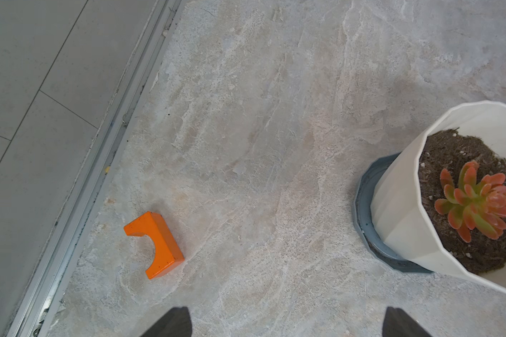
Prompt: Advance the TCP 10 cm along its approach direction: would it remain short of the orange block near (148,225)?
Response: Yep.

Prompt: How far should the end effector advance along its axis to be level with the soil near (484,255)?
Response: 9.7 cm.

Prompt: Should the end effector go left or right so it's aligned with the reddish succulent near (475,204)?
Response: Right.

Prompt: What advance is still needed to bring the fingertips level with the reddish succulent near (475,204)?
Response: 11.2 cm.

